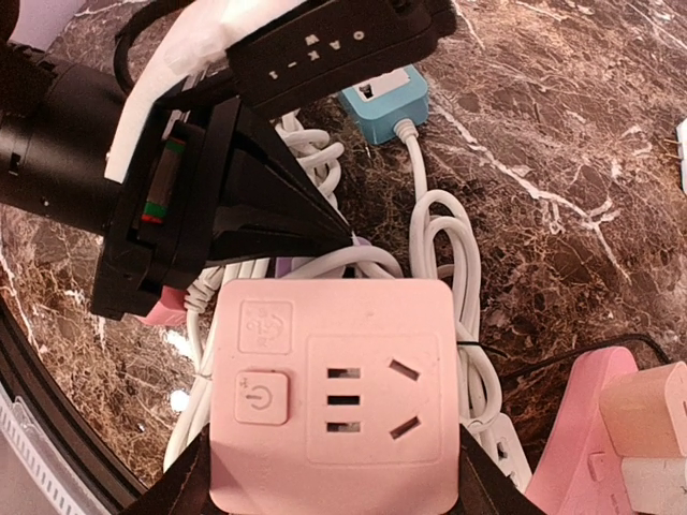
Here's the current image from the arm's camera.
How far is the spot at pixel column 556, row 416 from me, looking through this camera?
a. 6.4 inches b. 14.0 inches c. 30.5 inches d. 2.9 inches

a

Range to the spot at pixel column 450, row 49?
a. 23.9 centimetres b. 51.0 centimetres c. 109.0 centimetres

a

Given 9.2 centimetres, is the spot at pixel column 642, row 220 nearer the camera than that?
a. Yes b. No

b

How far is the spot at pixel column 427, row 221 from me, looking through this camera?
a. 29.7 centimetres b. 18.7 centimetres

b

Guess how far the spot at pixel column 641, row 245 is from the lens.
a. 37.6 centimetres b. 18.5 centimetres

b

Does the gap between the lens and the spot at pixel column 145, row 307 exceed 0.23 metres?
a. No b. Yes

a

